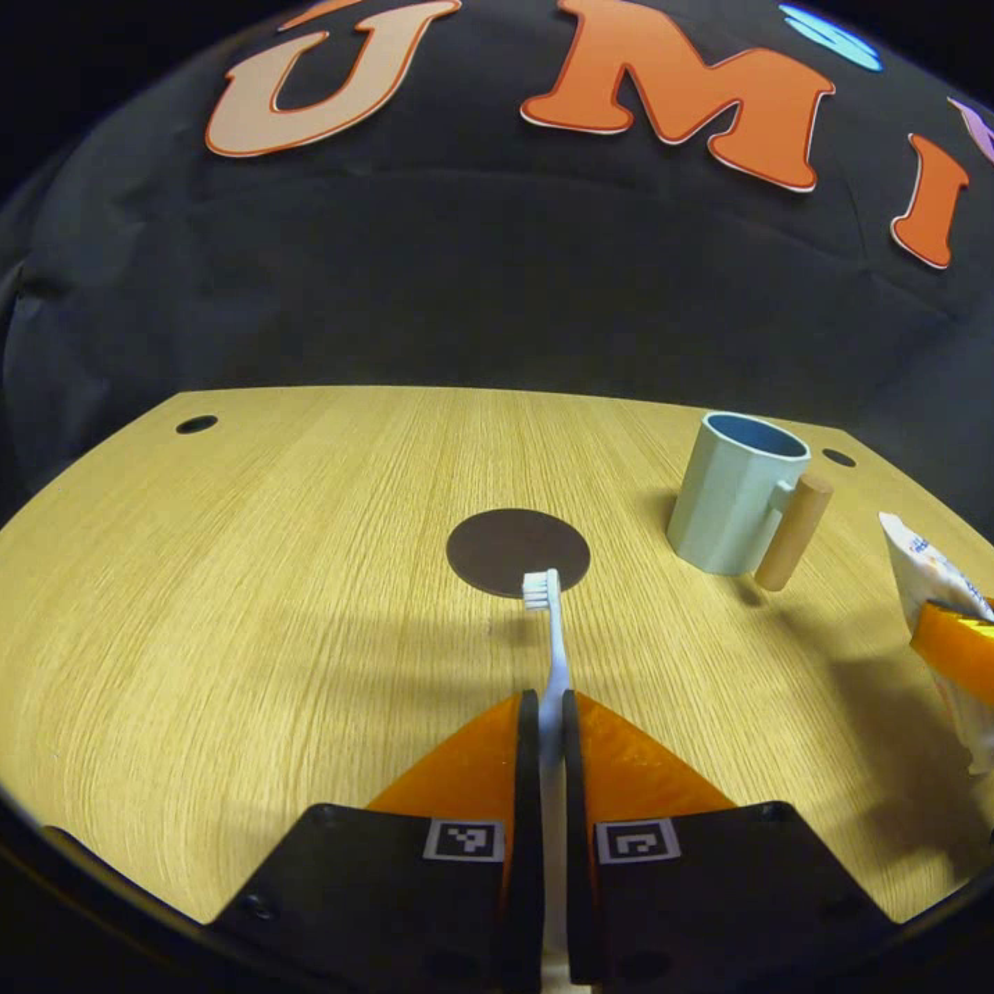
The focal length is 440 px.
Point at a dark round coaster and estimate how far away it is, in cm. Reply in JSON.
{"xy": [507, 543], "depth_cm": 28.1}
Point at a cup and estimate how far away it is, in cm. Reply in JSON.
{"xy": [753, 501], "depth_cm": 24.1}
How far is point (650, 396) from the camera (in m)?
0.581
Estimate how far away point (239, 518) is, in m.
0.267
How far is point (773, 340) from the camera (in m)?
0.519
